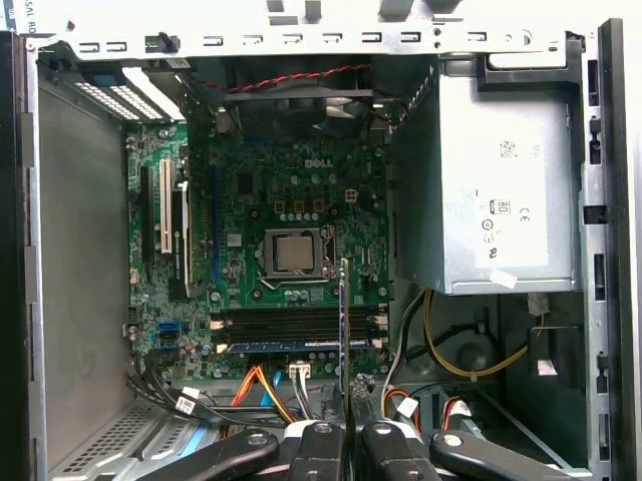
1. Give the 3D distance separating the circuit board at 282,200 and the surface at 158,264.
Close to 13.0 cm.
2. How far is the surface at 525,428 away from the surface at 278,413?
19.1 cm
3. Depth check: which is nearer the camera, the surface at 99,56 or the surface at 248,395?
The surface at 99,56 is nearer.
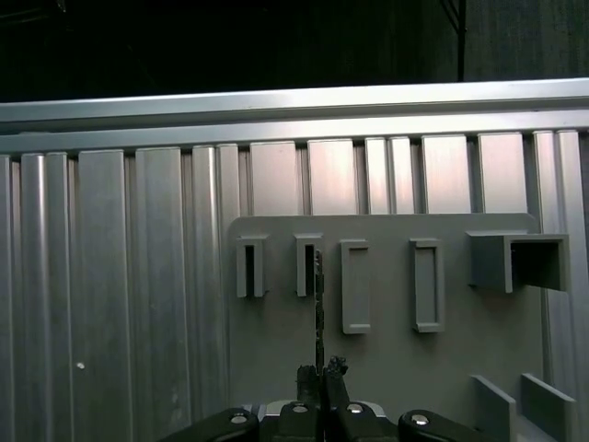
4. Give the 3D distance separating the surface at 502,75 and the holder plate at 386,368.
Close to 116.1 cm.
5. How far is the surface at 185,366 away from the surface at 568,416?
23.1 cm
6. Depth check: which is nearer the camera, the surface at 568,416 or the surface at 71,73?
The surface at 568,416 is nearer.
